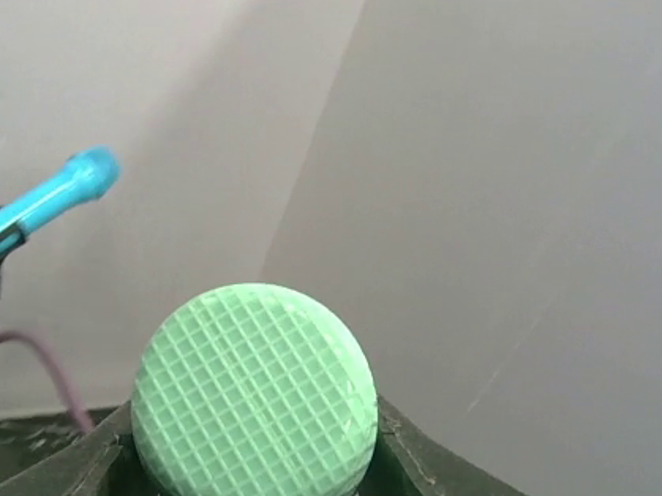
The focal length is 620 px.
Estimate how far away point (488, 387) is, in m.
0.686
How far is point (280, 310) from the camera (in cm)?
10.9
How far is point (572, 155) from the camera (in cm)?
60.5
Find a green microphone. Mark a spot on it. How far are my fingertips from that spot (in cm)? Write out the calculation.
Where the fingertips would meet: at (260, 406), depth ~ 14.9 cm
Green microphone: at (256, 397), depth ~ 10.4 cm
Forward = object depth - fingertip depth = 10.4 - 14.9 = -4.5 cm
Right of the fingertips ~ 0.0 cm
Down from the fingertips ~ -0.7 cm
Total distance = sqrt(forward**2 + right**2 + down**2) = sqrt((-4.5)**2 + 0.0**2 + (-0.7)**2) = 4.6 cm
